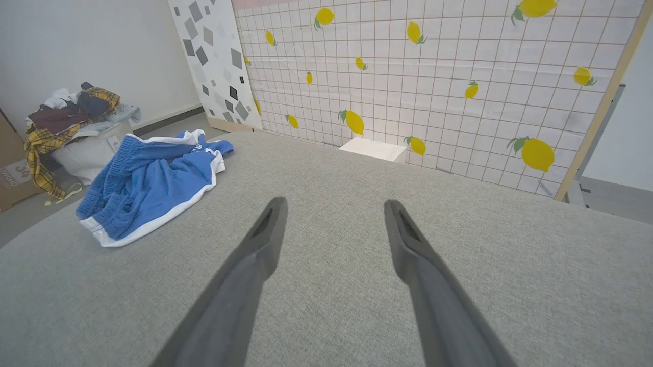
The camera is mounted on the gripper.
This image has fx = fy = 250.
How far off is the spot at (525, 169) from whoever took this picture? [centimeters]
70.1 centimeters

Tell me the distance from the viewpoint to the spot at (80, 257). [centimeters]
28.1 centimeters

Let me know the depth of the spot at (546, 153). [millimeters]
652 millimeters

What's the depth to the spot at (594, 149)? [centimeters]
69.4 centimeters

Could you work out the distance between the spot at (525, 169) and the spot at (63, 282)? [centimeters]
96.7 centimeters

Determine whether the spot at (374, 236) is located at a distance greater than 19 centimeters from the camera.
yep

